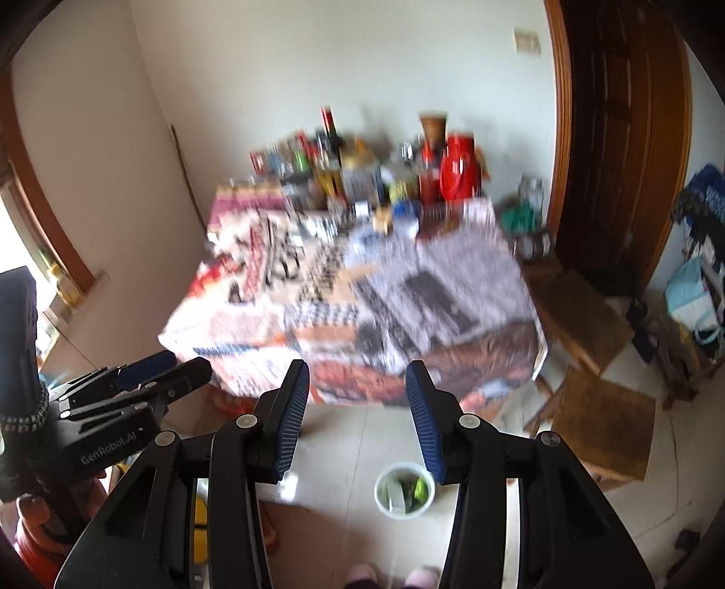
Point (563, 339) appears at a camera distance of 24.8in.
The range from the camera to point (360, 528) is 28.6in.
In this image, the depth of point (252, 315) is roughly 20.6in.
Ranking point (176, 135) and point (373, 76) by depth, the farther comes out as point (176, 135).
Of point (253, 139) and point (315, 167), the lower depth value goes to point (315, 167).
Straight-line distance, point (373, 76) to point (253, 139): 19.8in.
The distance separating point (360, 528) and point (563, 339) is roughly 35.4in.
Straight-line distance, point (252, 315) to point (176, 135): 39.4in.
